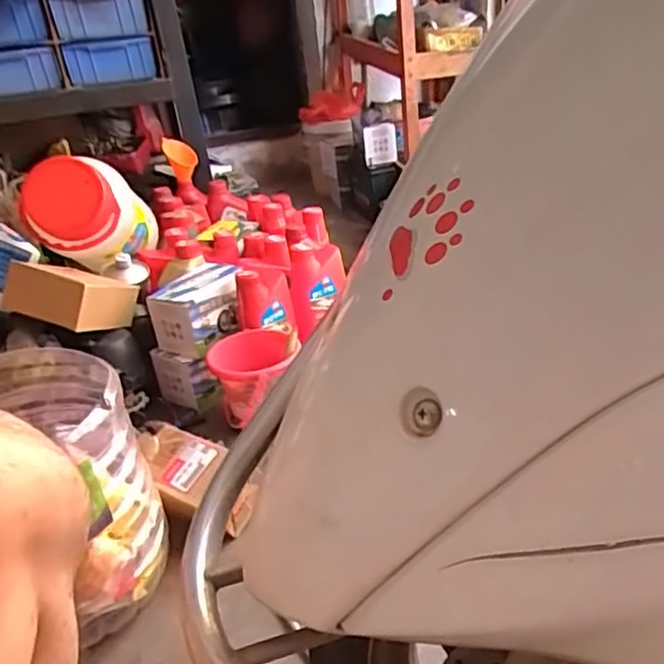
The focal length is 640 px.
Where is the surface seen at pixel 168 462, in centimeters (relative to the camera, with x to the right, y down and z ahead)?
(-22.6, 18.3, 91.7)

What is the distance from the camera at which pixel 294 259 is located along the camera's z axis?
4.108 ft

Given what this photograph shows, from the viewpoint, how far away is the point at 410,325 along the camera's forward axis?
9.78 inches

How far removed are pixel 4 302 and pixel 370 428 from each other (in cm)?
103.2

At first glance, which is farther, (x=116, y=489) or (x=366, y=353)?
(x=116, y=489)

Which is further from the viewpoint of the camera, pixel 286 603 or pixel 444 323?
pixel 286 603

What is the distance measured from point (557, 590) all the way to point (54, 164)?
1.165m

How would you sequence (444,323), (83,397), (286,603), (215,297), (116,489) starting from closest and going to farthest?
(444,323) < (286,603) < (116,489) < (83,397) < (215,297)

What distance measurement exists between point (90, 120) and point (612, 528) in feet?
7.568

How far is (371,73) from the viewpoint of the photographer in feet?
7.423

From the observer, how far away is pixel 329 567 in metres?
0.257

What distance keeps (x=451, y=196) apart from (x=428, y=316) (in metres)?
0.049

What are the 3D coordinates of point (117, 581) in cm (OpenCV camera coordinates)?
(-24.5, 28.8, 75.5)

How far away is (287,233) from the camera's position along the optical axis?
4.443 feet

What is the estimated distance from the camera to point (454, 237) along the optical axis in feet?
0.798

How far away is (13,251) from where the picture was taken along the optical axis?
112.6 cm

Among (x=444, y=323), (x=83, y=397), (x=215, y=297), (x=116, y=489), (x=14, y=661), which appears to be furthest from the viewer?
(x=215, y=297)

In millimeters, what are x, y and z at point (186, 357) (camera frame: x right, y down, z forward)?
(-251, 46, 1153)

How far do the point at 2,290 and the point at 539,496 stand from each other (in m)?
1.115

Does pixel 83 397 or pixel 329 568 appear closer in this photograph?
pixel 329 568

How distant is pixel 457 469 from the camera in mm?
225

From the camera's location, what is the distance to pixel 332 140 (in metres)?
2.150

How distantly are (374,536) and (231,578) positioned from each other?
0.121 meters
